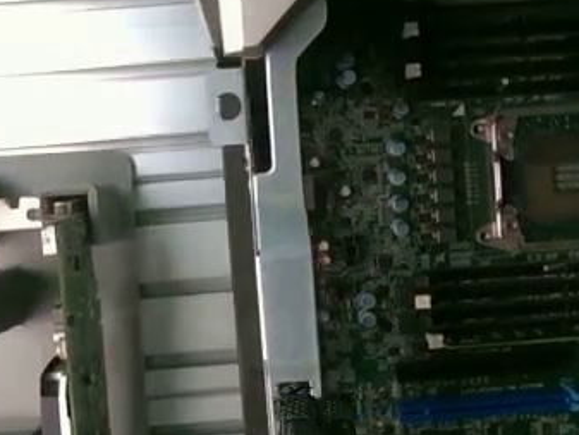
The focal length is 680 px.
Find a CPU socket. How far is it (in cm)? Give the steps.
Position in the image: (567, 164)
Opposite edges: (560, 105), (568, 246)
Size in pixels = √((568 − 560)² + (246 − 105)²) = 141 px
Real size ≈ 7.4 cm
Depth = focal length × real size ÷ size in pixels = 680 × 7.4 ÷ 141 = 35.7 cm
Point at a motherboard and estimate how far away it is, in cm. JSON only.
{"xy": [567, 200], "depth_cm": 35.3}
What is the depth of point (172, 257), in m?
0.371
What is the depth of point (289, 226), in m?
0.210
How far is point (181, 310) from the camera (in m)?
0.371
